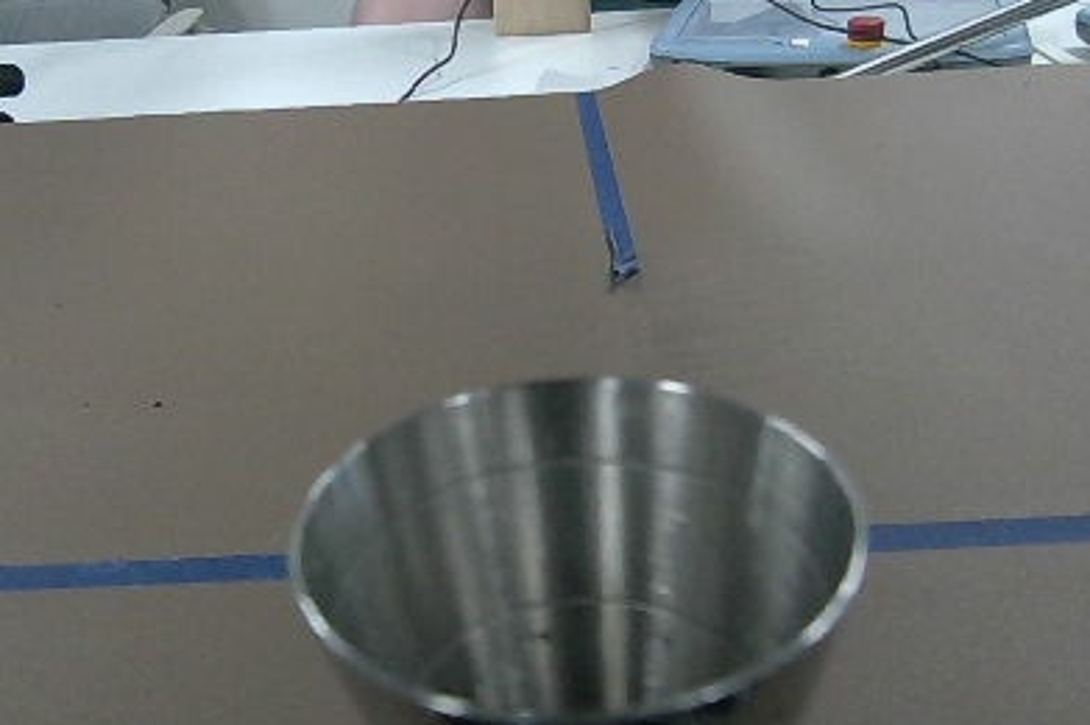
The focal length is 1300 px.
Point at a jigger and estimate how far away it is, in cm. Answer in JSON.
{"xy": [575, 592], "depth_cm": 21.5}
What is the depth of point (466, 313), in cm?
43.0
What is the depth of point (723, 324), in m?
0.41
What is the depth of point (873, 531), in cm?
30.4
